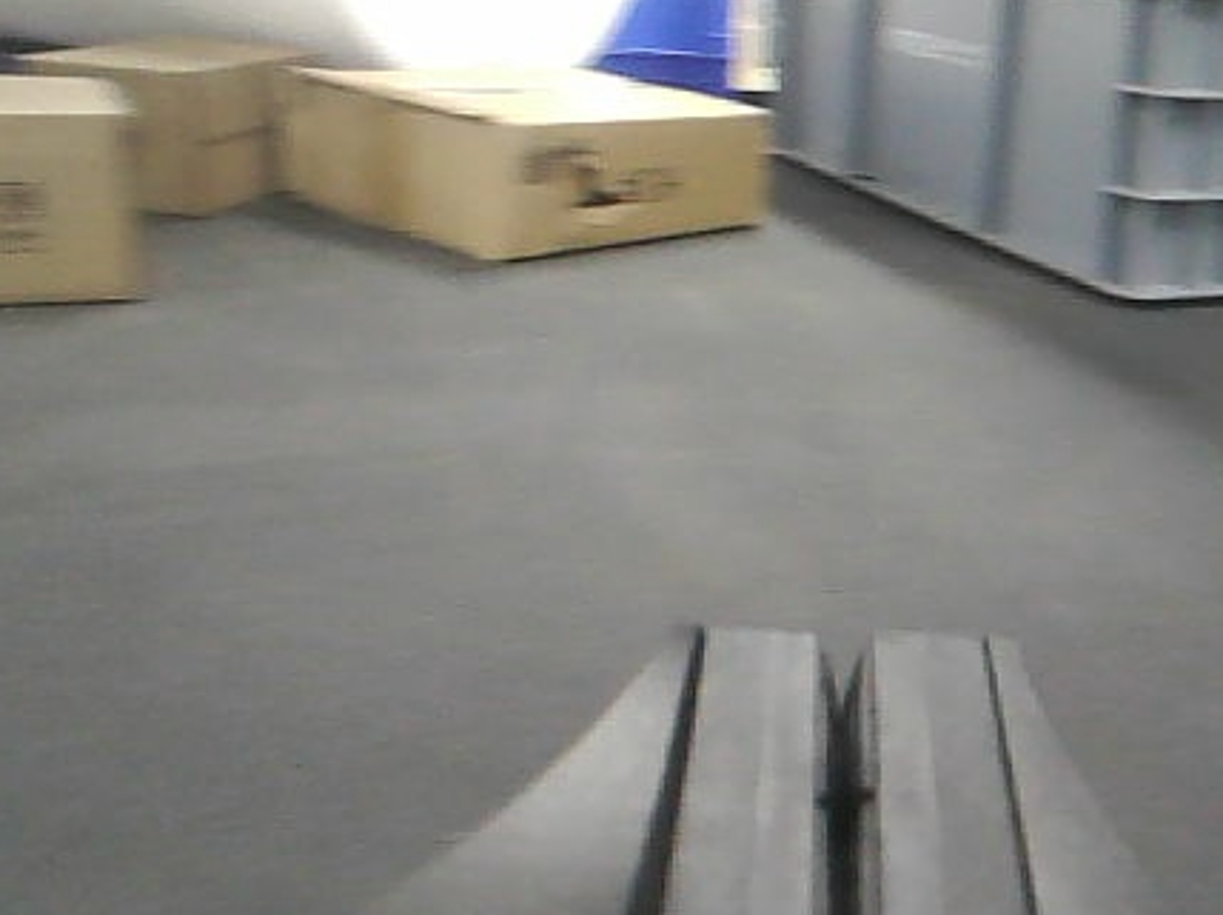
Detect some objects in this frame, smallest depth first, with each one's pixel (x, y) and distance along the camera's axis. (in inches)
- cardboard box: [494, 163], 33.2 in
- cardboard box: [206, 126], 35.2 in

